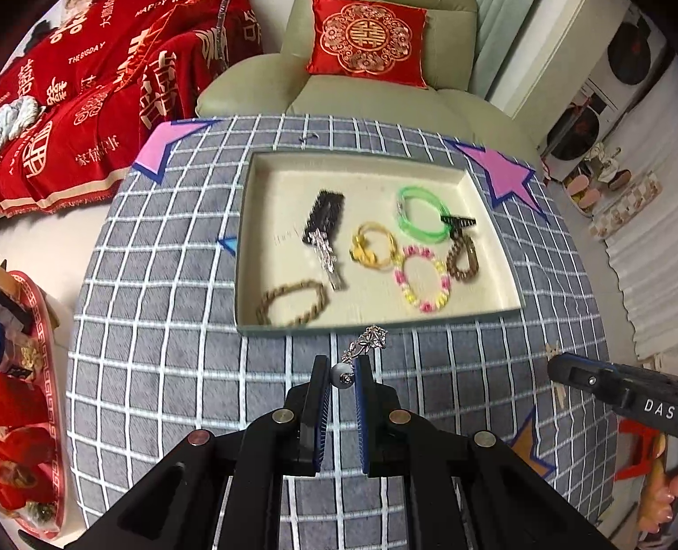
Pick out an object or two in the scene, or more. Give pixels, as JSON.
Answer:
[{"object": "silver pearl brooch", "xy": [362, 349]}]

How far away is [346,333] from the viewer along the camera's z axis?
0.243 meters

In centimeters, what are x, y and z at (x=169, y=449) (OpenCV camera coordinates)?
(-15.0, 14.9, 16.9)

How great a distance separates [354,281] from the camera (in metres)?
0.267

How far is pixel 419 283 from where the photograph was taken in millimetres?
277

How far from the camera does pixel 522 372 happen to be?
0.252 m

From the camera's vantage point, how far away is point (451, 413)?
22.3cm

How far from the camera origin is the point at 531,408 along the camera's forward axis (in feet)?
0.764

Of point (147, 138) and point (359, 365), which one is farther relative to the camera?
point (147, 138)

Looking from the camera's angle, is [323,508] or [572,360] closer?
[572,360]

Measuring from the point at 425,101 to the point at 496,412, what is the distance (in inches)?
33.68

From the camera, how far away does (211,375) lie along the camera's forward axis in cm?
20.8

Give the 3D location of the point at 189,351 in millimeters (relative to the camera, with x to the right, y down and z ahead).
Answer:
(-135, 67, 214)

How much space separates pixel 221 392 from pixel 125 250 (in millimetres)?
203

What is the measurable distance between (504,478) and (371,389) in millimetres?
54

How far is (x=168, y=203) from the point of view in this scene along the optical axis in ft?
0.930

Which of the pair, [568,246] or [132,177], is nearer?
[132,177]

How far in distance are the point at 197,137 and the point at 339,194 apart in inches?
10.11
